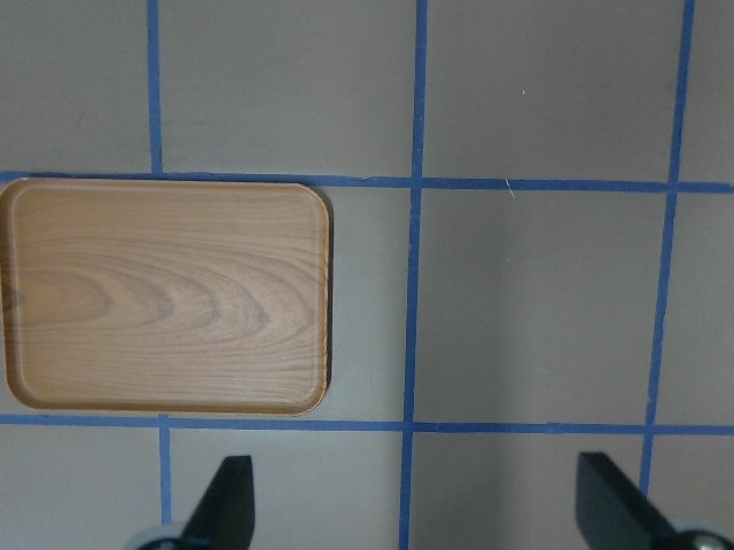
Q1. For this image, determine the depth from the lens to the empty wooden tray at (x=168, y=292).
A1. 513 millimetres, roughly.

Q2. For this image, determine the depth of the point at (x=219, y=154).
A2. 498 millimetres, roughly.

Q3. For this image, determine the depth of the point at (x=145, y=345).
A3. 519 millimetres, roughly.

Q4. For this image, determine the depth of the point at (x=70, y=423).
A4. 528 millimetres, roughly.

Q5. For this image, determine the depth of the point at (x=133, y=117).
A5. 493 millimetres, roughly.

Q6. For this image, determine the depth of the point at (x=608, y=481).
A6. 128 millimetres, roughly.

